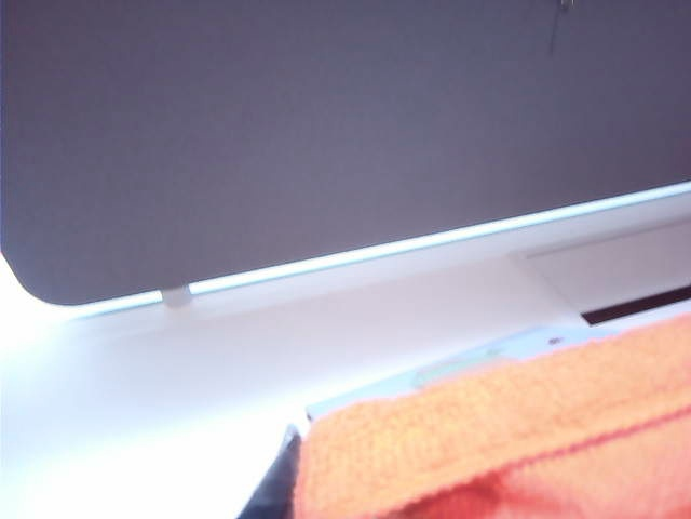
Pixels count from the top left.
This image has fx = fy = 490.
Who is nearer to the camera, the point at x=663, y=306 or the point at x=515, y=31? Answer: point at x=515, y=31
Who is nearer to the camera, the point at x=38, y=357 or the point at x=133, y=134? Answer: point at x=133, y=134
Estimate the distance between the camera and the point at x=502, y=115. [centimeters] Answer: 39.4
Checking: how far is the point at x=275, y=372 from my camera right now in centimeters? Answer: 36.6
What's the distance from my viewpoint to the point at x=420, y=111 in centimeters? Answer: 37.1
